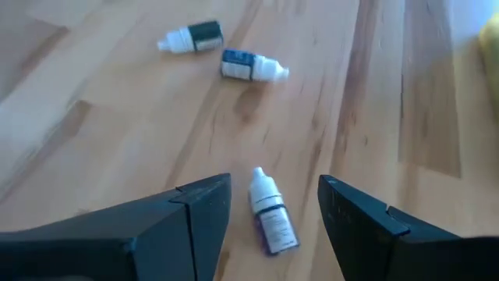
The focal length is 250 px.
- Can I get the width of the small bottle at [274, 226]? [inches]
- 0.7 in.
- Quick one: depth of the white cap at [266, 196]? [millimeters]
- 135 mm.
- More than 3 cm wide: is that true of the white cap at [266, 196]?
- Nope.
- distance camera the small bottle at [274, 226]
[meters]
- 0.128 m.
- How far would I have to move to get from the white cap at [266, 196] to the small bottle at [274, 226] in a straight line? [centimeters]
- 1.6 cm.
